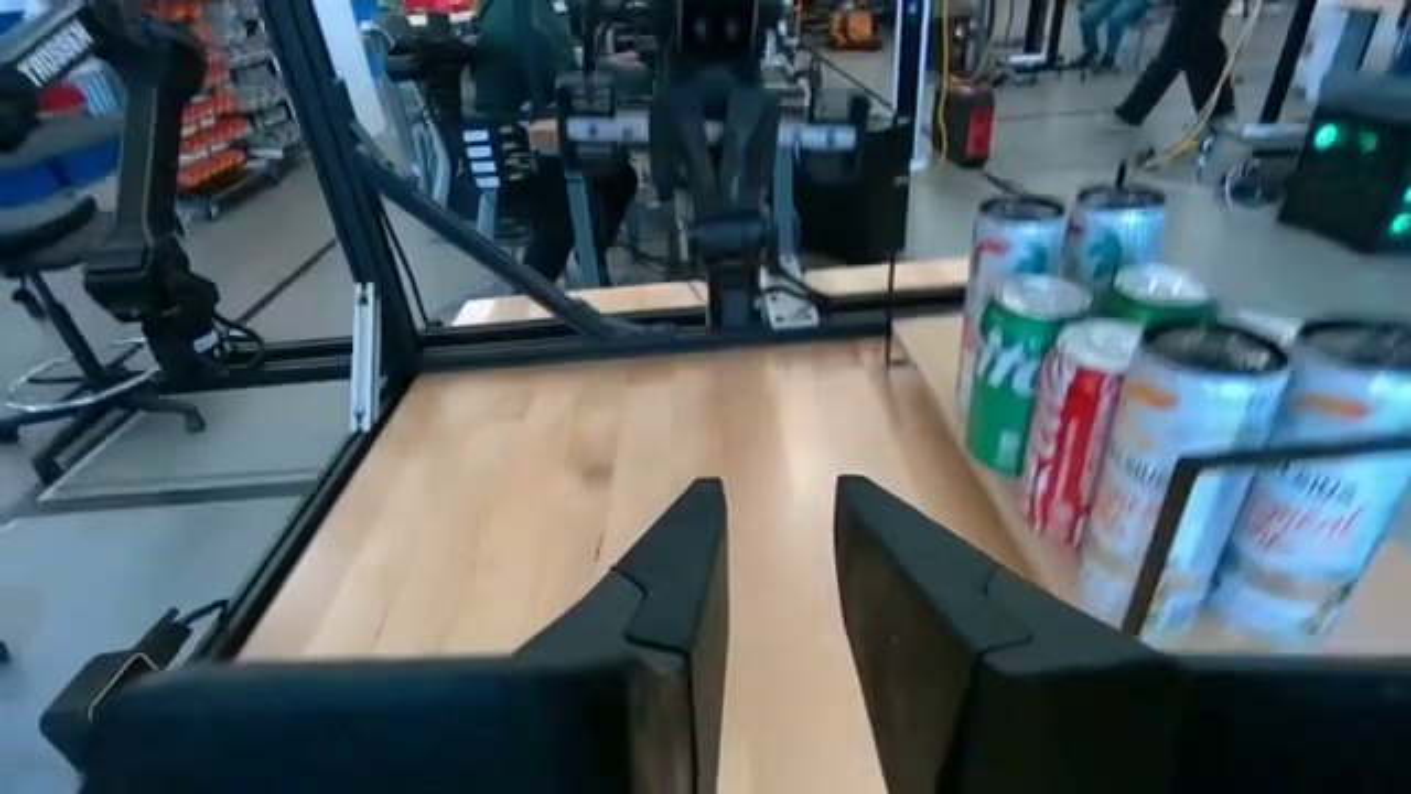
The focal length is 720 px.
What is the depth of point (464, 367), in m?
0.77
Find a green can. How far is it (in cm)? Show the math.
Location: (1037, 301)
Edges: (975, 455), (1050, 276)
Size in pixels = sqrt((1050 - 975)**2 + (455 - 276)**2) = 194 px
Real size ~ 12.4 cm
Distance = focal length * real size / size in pixels = 720 * 12.4 / 194 = 46.0 cm
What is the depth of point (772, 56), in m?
0.43
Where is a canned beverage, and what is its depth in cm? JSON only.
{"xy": [1207, 376], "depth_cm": 28.9}
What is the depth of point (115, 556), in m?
1.83
